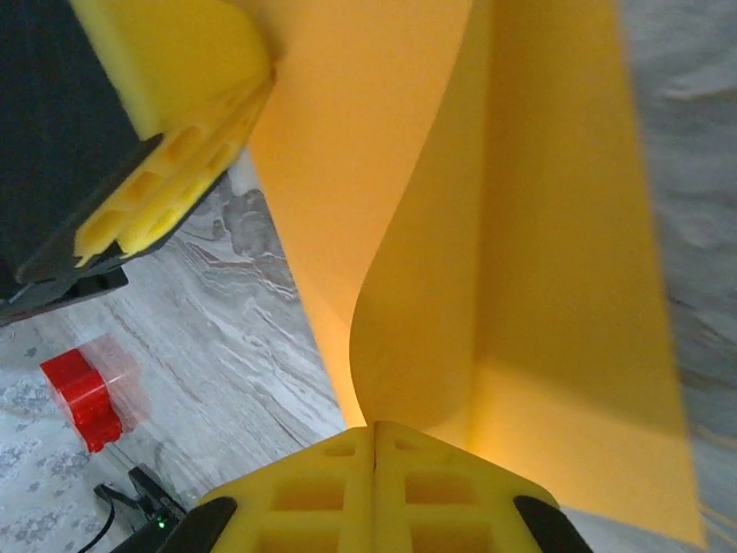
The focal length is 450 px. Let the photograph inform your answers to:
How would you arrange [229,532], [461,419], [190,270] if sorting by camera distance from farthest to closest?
[190,270]
[461,419]
[229,532]

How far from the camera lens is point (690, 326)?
74mm

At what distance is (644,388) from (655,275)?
0.023 meters

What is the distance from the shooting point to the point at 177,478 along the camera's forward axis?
14.69 inches

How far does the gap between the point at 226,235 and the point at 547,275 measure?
0.114 meters

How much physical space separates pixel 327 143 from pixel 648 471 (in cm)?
10.0

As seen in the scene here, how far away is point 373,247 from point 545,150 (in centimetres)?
4.9

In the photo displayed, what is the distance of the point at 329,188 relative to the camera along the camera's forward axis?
116 millimetres

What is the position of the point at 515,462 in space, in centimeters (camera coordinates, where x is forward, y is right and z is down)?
(11.2, 3.6, 4.6)

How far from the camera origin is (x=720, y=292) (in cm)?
6.9

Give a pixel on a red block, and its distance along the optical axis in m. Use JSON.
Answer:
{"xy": [84, 398], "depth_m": 0.401}

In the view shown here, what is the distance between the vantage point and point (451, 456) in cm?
7.5

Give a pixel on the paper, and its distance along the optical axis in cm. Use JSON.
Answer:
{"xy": [518, 255], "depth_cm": 8.9}

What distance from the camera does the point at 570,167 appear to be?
7.6 cm

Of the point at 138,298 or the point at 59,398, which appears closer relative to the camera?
the point at 138,298

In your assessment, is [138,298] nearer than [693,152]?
No

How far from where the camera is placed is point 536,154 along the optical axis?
0.261 ft

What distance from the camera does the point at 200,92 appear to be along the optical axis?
0.285 ft

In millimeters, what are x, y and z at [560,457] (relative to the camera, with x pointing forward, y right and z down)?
(102, 44, 41)
